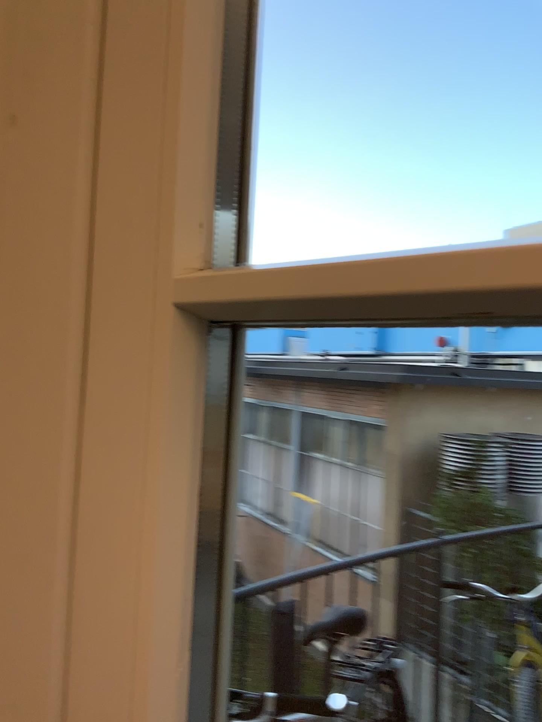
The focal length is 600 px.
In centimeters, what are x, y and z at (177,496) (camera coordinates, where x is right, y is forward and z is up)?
(-5, 36, -8)

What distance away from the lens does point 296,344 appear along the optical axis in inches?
33.8

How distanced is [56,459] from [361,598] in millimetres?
805

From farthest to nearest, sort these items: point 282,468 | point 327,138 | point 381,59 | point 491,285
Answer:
point 381,59
point 327,138
point 282,468
point 491,285

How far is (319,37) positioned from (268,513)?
2.25ft

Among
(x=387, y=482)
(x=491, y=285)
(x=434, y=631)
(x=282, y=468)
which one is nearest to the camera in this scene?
(x=491, y=285)

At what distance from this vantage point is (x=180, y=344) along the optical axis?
36 centimetres

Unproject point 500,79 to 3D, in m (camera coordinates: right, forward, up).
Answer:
(0.56, 1.48, 0.67)

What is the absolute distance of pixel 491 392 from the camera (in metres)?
1.45

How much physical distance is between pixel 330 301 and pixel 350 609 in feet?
2.74

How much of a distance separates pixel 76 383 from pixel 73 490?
72 millimetres

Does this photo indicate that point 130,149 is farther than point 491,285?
Yes

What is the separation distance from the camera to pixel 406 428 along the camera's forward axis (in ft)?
3.85

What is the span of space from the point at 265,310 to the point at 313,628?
0.73m

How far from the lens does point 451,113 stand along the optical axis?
1.29m

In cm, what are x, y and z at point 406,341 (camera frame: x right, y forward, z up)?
(28, 123, 2)

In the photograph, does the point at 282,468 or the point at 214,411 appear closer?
the point at 214,411

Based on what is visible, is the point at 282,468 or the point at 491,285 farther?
the point at 282,468

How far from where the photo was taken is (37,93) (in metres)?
0.45

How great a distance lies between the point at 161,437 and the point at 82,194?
18 cm

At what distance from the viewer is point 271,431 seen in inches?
31.9

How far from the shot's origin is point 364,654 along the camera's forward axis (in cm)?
108

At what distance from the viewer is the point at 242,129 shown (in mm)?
397
